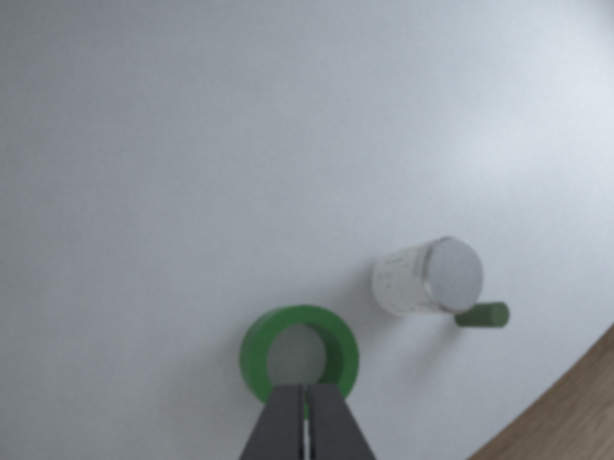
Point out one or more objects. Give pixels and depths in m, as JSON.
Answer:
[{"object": "can", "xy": [428, 277], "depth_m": 0.389}, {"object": "cylinder", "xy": [485, 316], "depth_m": 0.464}]

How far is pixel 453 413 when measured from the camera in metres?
0.497

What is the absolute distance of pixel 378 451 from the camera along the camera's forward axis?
45.8cm

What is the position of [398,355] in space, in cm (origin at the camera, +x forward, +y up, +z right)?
(48.7, -14.1, 10.3)

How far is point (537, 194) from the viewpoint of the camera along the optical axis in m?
0.605

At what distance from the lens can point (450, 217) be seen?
0.542m

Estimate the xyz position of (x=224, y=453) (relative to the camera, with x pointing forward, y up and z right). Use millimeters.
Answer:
(407, -222, -83)

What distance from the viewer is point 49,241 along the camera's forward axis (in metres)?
0.391

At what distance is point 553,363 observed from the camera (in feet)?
1.852

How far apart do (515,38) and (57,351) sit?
787 millimetres

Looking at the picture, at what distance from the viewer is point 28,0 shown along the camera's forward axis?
0.419m

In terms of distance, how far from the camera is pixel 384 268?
46.3cm

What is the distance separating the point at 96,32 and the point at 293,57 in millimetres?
232
